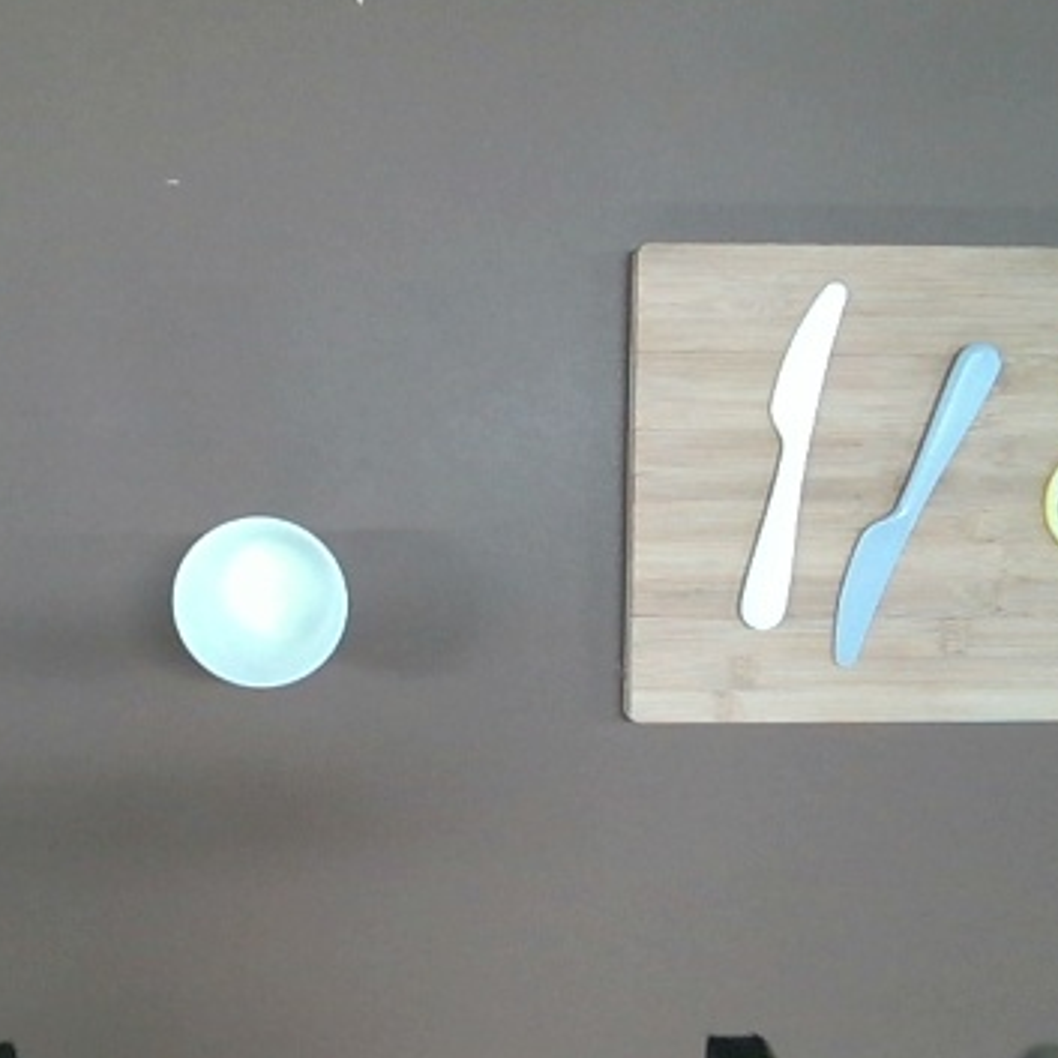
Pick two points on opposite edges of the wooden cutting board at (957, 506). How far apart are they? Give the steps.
Actual size ≈ 23.5 cm
Edges: (957, 247), (957, 717)
Apparent size = 717 − 247 = 470 px
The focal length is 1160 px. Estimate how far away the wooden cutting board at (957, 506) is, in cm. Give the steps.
Distance from the camera = focal length × actual size ÷ apparent size = 1160 × 23.5 ÷ 470 = 58.0 cm
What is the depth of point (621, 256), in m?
0.58
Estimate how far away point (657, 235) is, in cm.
57.7
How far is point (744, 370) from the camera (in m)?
0.57
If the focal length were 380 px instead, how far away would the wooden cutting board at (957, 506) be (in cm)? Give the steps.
Distance from the camera = focal length × actual size ÷ apparent size = 380 × 23.5 ÷ 470 = 19.0 cm
